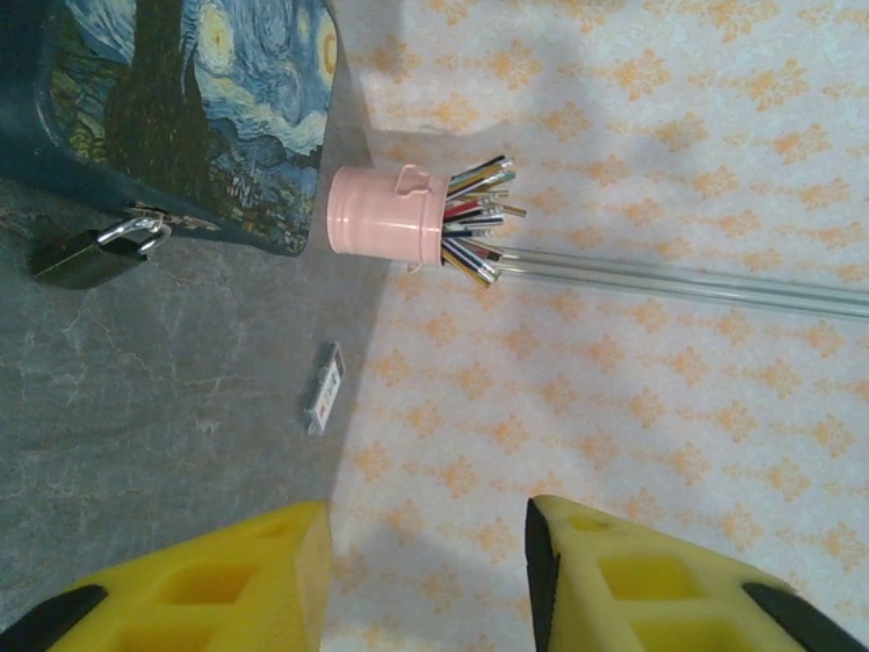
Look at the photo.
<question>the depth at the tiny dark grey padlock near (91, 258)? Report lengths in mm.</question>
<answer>208 mm</answer>
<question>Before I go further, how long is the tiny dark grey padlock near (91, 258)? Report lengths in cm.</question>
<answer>5.4 cm</answer>
